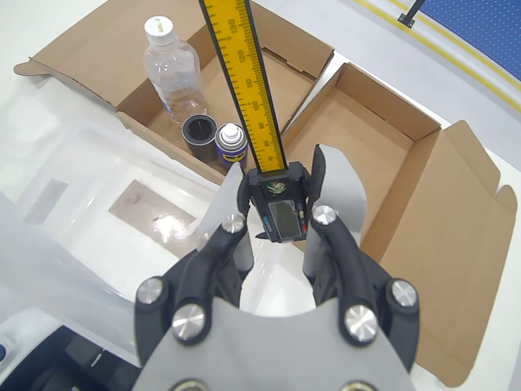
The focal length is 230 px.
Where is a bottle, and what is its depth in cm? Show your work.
Position in the image: (171, 61)
Endpoints: (150, 79), (198, 56)
Size in pixels = √((198 − 150)² + (79 − 56)²) = 53 px
Actual size ≈ 6.5 cm
Distance = focal length × actual size ÷ size in pixels = 230 × 6.5 ÷ 53 = 28.2 cm
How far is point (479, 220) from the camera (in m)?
0.409
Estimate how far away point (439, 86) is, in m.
1.720
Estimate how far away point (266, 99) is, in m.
0.094
